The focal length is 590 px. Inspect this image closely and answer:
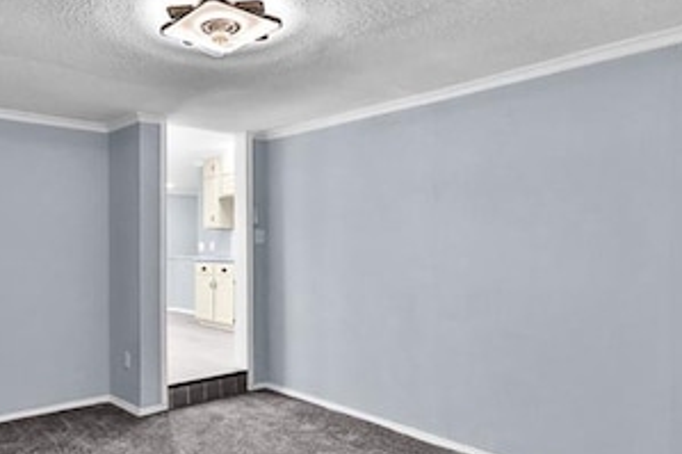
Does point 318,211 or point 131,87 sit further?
point 318,211

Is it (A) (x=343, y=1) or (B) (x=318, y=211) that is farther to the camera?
(B) (x=318, y=211)

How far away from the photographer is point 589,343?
11.4ft

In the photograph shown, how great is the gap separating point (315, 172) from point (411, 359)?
5.39 feet

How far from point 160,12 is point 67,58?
855mm

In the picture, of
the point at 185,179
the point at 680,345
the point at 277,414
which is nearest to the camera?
the point at 680,345

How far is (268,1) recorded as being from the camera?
2.45m

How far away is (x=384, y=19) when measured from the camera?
9.14 ft

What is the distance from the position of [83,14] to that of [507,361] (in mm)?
3026

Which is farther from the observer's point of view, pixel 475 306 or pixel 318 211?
pixel 318 211

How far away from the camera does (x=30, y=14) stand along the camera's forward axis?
2.39 metres

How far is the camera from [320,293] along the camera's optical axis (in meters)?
4.84

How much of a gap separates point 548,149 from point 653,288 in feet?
2.97

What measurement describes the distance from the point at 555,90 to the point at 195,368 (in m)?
3.71

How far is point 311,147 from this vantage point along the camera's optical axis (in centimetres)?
490

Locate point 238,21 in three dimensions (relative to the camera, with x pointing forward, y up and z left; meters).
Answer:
(2.41, 0.85, 0.44)

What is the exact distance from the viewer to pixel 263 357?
17.2ft

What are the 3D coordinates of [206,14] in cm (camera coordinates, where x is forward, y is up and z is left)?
(233, 86, 56)

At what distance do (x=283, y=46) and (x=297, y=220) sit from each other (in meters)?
2.16

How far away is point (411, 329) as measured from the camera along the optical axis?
4242mm

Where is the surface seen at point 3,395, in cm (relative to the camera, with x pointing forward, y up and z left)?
(386, -124, 246)

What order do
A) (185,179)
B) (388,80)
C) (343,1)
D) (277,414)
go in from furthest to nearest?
1. (185,179)
2. (277,414)
3. (388,80)
4. (343,1)

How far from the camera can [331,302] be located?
4.75m
